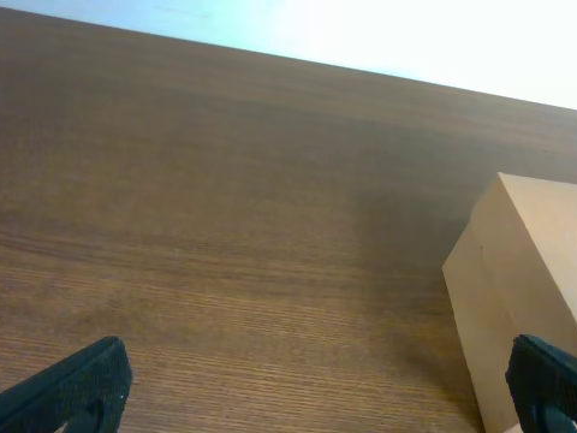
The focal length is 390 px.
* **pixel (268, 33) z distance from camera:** 0.566m
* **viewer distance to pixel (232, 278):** 0.288m
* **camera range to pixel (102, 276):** 0.279m
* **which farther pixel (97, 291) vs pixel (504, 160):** pixel (504, 160)
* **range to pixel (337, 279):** 0.296m
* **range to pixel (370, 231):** 0.337m
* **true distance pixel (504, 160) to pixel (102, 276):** 0.434m
